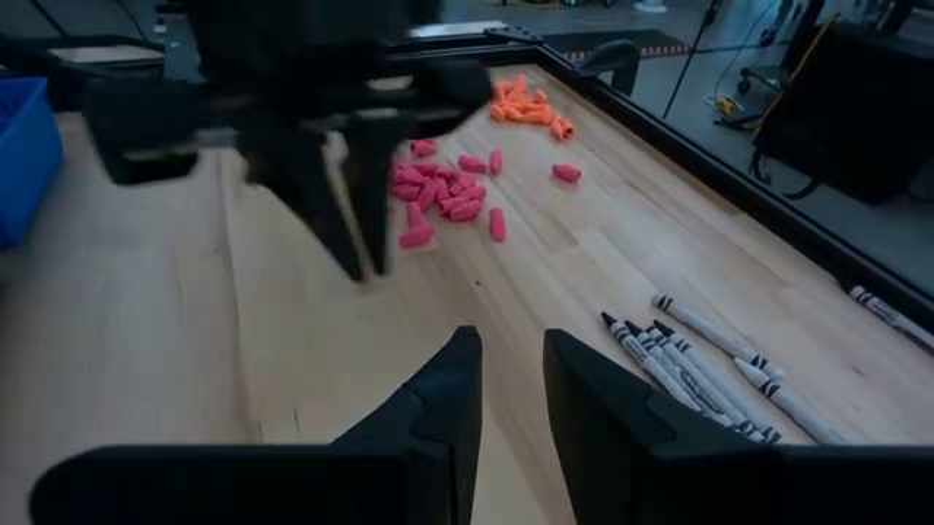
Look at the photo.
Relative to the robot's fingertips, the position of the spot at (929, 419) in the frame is lower.
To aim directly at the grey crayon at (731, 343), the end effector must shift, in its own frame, down.
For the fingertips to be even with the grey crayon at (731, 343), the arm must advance 0.15 metres.
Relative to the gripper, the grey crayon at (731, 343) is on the right.
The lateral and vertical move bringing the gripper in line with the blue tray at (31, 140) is 0.32 metres to the left and 0.02 metres up.
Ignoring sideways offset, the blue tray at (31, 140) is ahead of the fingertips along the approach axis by 0.25 metres.
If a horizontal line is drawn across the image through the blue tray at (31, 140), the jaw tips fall below it.
